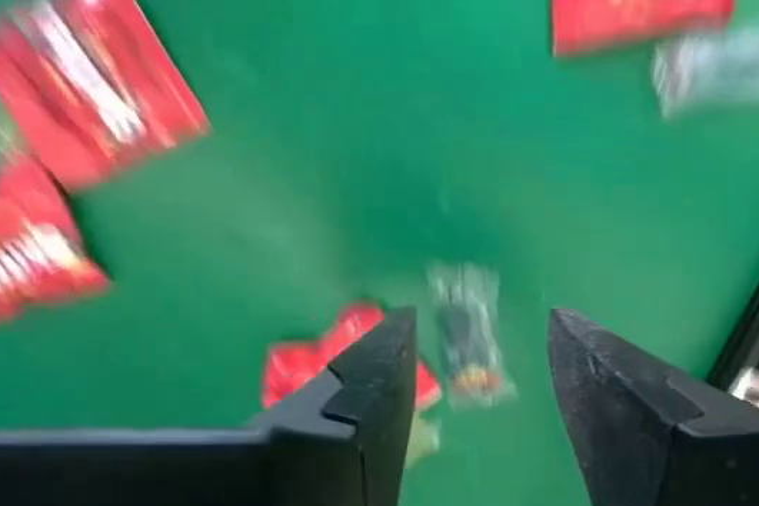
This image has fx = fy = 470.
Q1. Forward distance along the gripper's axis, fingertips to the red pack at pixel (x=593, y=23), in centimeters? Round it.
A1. 15

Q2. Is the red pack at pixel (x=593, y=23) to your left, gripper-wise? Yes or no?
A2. no

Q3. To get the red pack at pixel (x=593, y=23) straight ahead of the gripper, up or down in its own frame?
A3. up

